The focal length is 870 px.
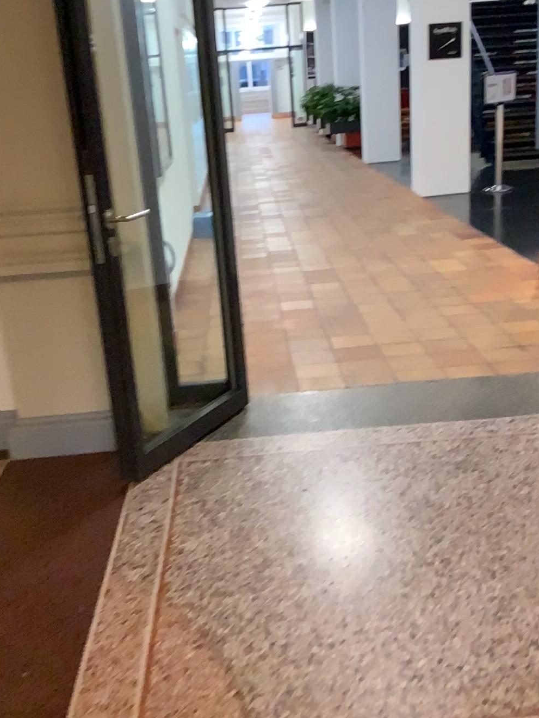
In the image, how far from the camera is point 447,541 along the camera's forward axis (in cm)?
288

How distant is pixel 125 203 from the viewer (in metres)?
3.65

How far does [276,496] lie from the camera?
129 inches

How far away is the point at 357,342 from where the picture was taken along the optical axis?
4.95 meters

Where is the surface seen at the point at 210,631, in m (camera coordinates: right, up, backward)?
(-0.17, -0.78, -2.50)

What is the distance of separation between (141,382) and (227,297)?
60cm

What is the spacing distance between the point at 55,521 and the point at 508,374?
232 centimetres

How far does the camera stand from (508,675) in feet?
7.29

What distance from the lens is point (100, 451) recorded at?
3.78 metres

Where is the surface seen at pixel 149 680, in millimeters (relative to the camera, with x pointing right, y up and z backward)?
(-316, -847, -2312)

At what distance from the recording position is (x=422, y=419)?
3.91m

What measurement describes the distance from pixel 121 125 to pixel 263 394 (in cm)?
147

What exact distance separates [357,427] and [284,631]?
1.52m

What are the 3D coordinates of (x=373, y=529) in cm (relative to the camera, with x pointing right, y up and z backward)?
(36, -59, -299)

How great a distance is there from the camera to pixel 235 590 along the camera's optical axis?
2686mm

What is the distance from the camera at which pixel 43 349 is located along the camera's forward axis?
3.68 metres
